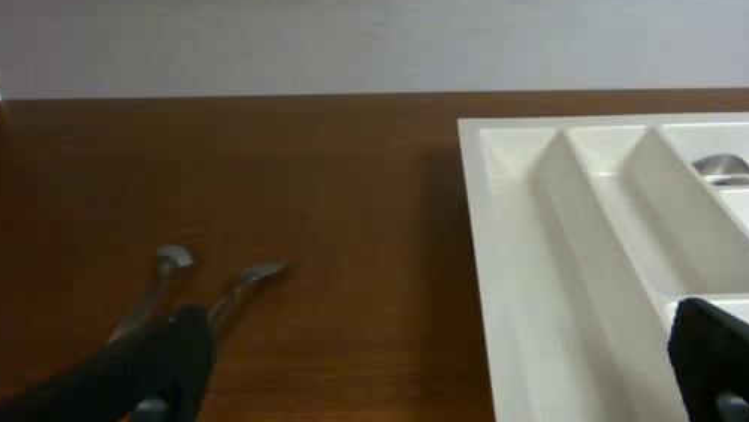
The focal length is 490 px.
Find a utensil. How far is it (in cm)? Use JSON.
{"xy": [177, 258], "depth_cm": 35.3}
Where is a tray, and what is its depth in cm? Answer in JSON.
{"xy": [612, 237], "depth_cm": 30.9}
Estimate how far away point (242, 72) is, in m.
0.601
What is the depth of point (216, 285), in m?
0.335
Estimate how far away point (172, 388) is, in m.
0.082
